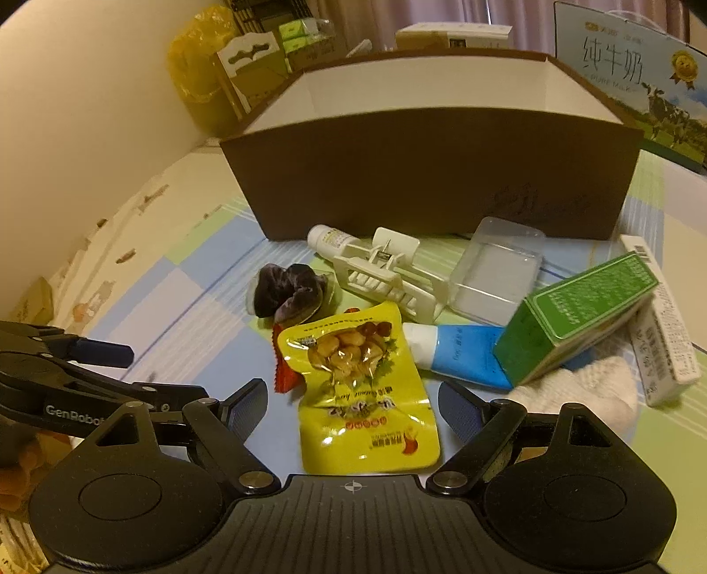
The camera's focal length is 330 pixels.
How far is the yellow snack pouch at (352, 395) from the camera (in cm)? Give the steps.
Physical span ≈ 7.4 cm
Edges: (298, 407), (421, 381)
Apparent span = √((421 - 298)² + (407 - 381)²) = 126 px
Depth = focal length × physical span / apparent span = 330 × 7.4 / 126 = 19.4 cm
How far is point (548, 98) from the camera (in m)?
0.325
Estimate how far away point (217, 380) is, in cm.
23.5
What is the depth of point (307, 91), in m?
0.396
